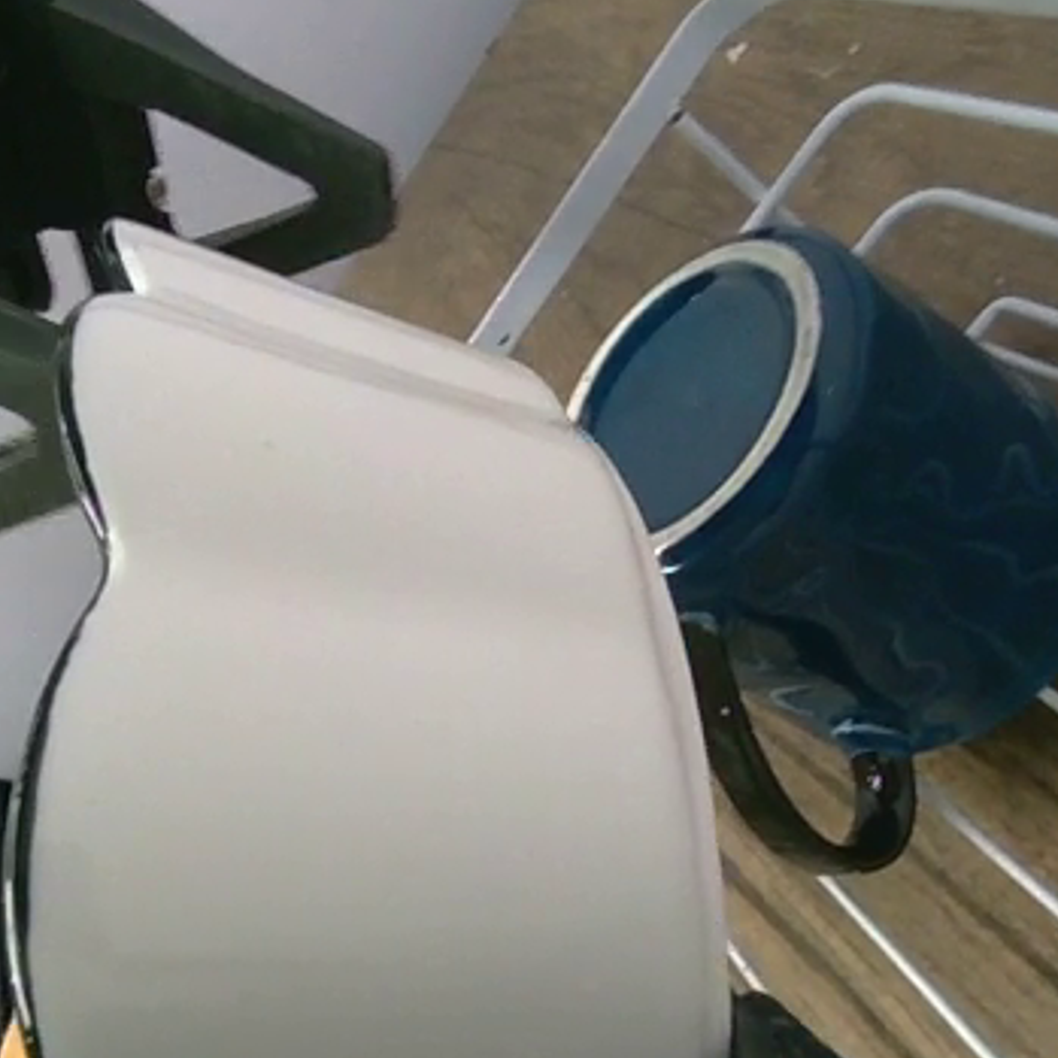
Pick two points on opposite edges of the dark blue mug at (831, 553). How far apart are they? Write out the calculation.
True size ≈ 11.3 cm
Opposite edges: (602, 349), (1012, 713)
Size in the image = √((1012 − 602)² + (713 − 349)²) = 548 px
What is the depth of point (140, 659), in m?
0.072
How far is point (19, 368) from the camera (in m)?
0.141
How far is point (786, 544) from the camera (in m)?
0.206
